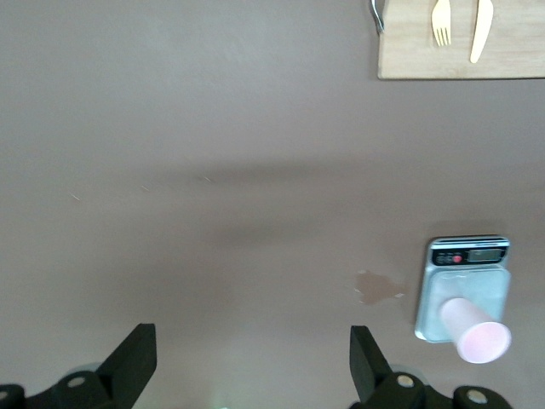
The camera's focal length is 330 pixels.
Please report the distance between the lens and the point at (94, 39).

about 437 mm

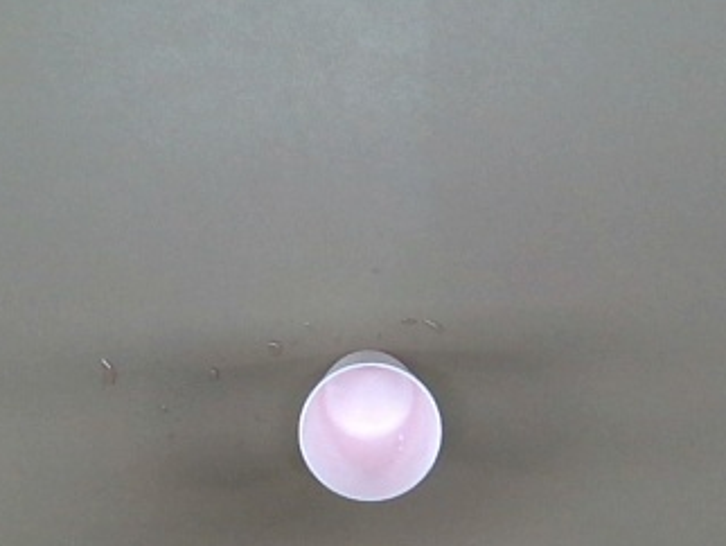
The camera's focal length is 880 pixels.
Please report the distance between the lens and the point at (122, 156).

about 526 mm

